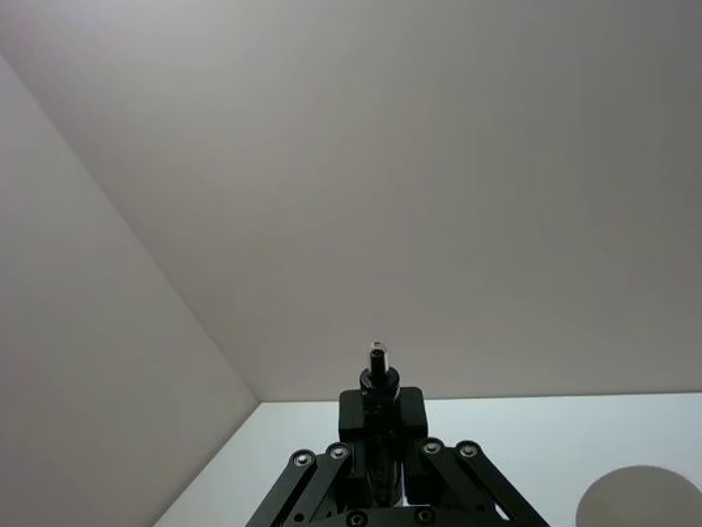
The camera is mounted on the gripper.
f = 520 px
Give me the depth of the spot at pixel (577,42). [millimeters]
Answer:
Around 407 mm
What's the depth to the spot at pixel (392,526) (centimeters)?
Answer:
Around 10.7 cm
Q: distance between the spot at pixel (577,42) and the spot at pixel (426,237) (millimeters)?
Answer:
Around 271 mm
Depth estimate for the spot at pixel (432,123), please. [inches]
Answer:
Around 20.5 in
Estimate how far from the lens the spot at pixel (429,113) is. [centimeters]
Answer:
Around 51.4 cm
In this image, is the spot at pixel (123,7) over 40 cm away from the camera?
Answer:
Yes
